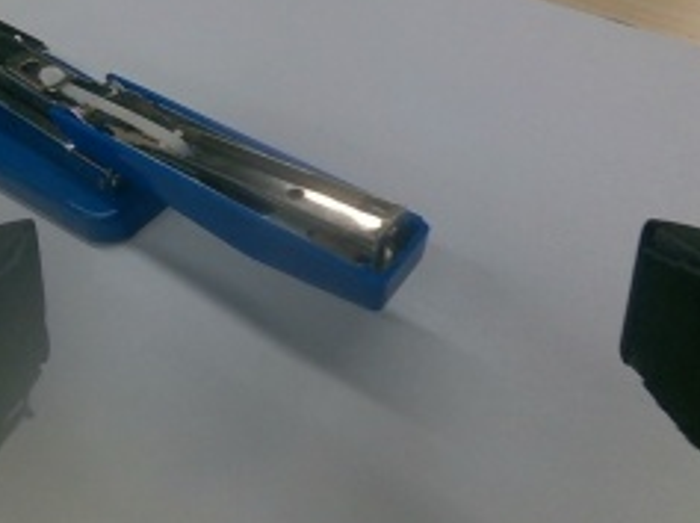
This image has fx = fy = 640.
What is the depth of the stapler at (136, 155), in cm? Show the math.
Physical size ≈ 4.6 cm
Opposite edges: (95, 240), (164, 99)
Size in the image = √((164 - 95)² + (240 - 99)²) = 157 px
Depth = focal length · physical size / size in the image = 640 · 4.6 / 157 = 18.8 cm
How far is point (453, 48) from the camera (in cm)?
26.9
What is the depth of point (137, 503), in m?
0.141
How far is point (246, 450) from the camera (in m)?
0.149
